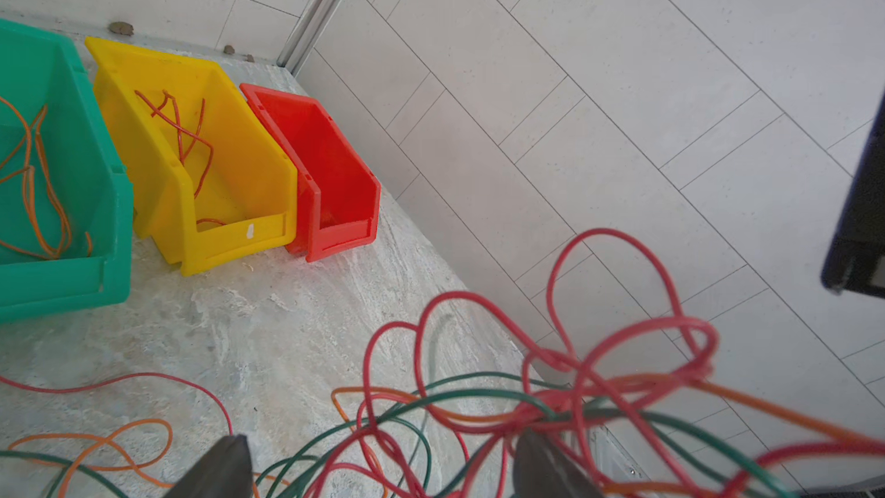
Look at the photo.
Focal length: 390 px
Shift the hand to face the yellow bin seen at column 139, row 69: how much over and up or down?
[A] 20.2 centimetres right, 5.1 centimetres up
[B] 20.2 centimetres left, 5.1 centimetres up
[C] 20.2 centimetres right, 5.1 centimetres down
[D] 20.2 centimetres left, 5.1 centimetres down
B
What's the forward offset of the yellow bin from the fingertips along the tool axis?
[A] 27.8 centimetres
[B] 17.0 centimetres
[C] 10.4 centimetres
A
